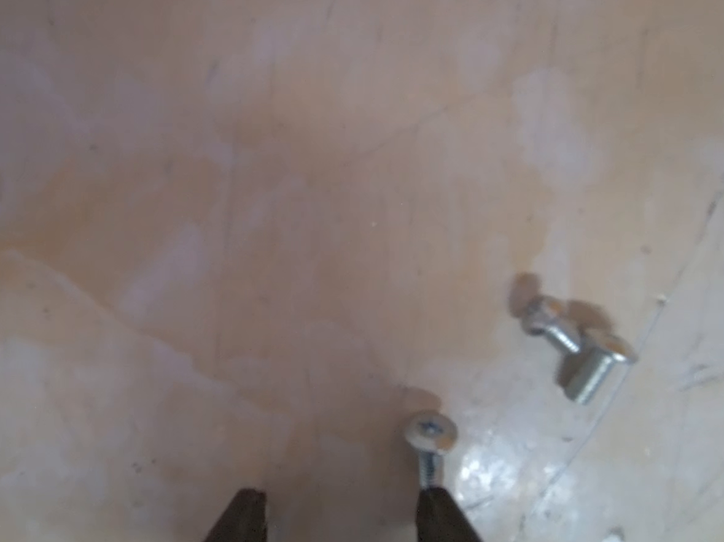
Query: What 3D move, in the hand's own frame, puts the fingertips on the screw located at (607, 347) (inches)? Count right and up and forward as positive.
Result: (2.3, 1.4, 0.4)
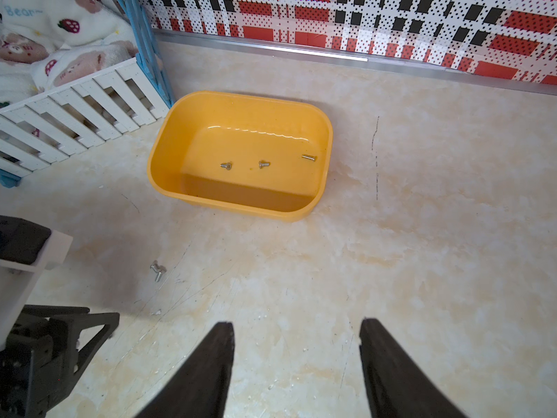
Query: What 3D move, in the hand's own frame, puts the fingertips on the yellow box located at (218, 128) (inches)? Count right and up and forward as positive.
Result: (-5.2, 0.7, 14.1)
